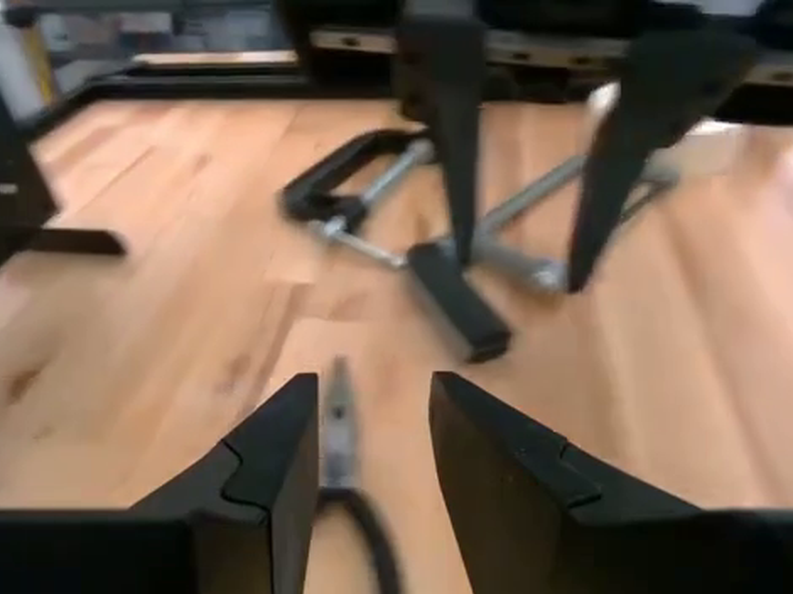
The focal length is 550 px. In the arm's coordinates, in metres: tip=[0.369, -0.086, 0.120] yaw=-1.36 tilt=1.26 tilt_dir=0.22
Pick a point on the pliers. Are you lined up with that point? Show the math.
Pliers: pixel (341, 442)
Spot straight below the gripper: below the picture
Gap right in the picture ≈ -0.010 m
Gap up in the picture ≈ 0.086 m
Picture right, in the arm's axes = (cos(yaw), sin(yaw)) = (cos(-1.36), sin(-1.36)) = (0.209, -0.978)
Picture up, in the arm's axes = (-sin(yaw), cos(yaw)) = (0.978, 0.209)
Move = gap right × picture right + gap up × picture up = -0.010 × (0.209, -0.978) + 0.086 × (0.978, 0.209) = (0.082, 0.028) m
Target = tip + move = (0.369, -0.086) + (0.082, 0.028) = (0.451, -0.058) m
Length of the move = √(0.082² + 0.028²) = 0.087 m
Lined up (within 0.02 m)? 0.087 ≥ 0.02, so no
